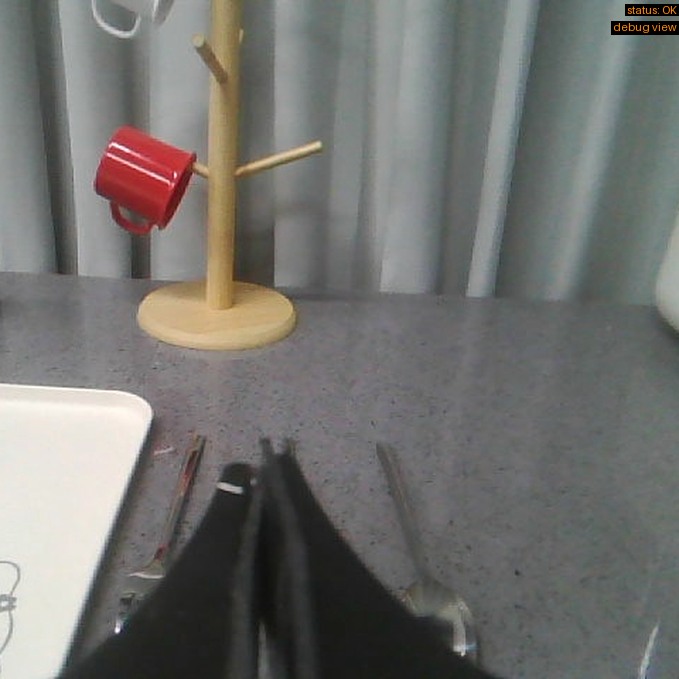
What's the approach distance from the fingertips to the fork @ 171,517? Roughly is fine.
Something like 23 cm.
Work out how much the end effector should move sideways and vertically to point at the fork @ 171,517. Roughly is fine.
The offset is 5 cm left and 17 cm down.
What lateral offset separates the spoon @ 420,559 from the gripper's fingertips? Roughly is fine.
Approximately 9 cm right.
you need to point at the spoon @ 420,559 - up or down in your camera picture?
Down, as the camera sees it.
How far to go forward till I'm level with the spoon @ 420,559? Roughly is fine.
The spoon @ 420,559: 20 cm.
